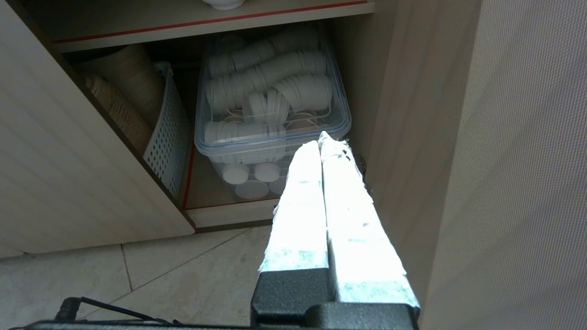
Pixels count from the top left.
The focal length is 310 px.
How far back from the lens is the perforated white basket at (167, 131)? Around 707 mm
Pixel (463, 64) closer than 560 mm to the lens? Yes
Camera-to-pixel (6, 188) range? Around 524 mm
Compute the depth of pixel (398, 180) in camera coordinates. Around 459 mm
